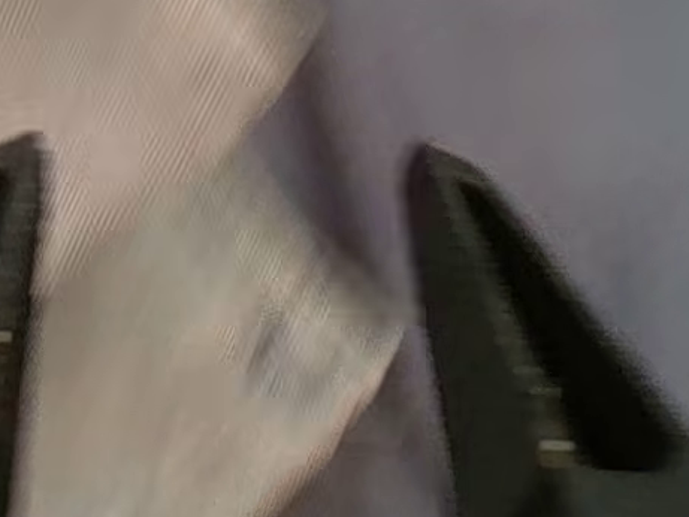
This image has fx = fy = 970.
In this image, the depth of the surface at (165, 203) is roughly 25 cm.
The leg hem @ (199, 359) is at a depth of 24 cm.
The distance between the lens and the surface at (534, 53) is 27 cm.
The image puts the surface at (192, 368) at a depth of 24 cm.
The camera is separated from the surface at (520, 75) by 27 cm.
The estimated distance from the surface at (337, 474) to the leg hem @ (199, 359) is 5 cm.
